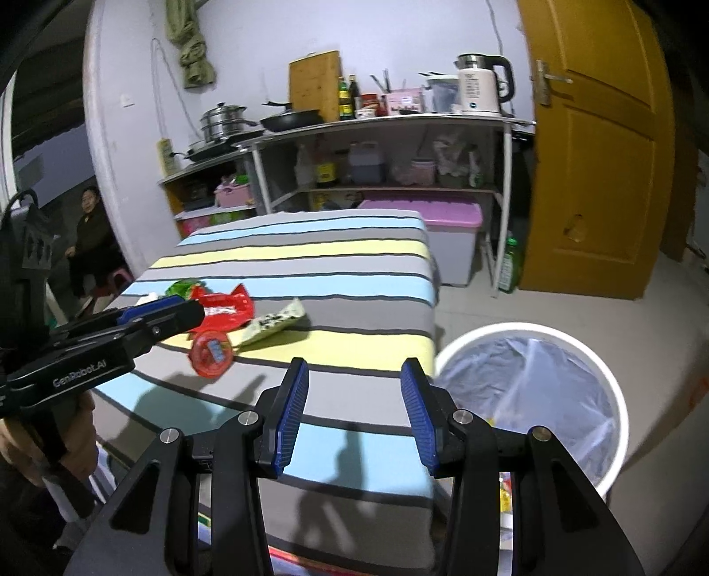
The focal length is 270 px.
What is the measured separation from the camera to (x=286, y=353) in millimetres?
253

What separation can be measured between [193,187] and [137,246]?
483mm

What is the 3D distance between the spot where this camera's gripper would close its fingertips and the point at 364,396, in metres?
0.086

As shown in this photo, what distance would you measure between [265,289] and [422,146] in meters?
1.211

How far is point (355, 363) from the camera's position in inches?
9.19

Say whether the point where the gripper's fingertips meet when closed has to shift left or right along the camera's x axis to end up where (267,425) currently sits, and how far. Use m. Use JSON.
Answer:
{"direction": "left", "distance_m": 0.027}

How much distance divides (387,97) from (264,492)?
3.978 feet

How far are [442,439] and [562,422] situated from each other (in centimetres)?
33.5

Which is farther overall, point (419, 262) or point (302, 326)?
point (419, 262)

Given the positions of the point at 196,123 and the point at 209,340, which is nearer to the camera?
the point at 209,340

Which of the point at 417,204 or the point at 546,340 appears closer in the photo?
the point at 546,340

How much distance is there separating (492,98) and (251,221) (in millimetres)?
831

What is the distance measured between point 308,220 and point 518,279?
98.2 cm

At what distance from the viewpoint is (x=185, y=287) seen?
0.344m

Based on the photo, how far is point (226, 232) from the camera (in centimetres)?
57.3

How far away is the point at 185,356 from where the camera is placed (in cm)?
26.4

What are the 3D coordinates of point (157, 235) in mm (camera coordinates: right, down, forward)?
(-1149, -366, 1280)

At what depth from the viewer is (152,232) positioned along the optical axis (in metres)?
1.237

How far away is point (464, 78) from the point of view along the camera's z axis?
0.621m

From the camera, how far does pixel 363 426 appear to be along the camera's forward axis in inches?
7.20

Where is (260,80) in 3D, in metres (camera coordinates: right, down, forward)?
(-0.549, -1.289, 1.170)

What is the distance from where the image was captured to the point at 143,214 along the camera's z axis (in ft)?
3.794

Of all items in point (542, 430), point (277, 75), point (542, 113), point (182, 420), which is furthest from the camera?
point (277, 75)

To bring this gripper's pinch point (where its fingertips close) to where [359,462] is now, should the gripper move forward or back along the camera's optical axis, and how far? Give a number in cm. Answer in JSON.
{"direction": "forward", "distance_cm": 3.0}

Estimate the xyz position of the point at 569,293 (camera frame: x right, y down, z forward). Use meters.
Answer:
(1.014, -0.018, 0.979)

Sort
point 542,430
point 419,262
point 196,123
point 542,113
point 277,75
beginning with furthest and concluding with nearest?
point 196,123
point 277,75
point 542,113
point 419,262
point 542,430

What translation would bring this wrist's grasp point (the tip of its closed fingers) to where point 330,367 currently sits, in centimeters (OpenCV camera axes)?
(-2.1, 2.5, 10.4)
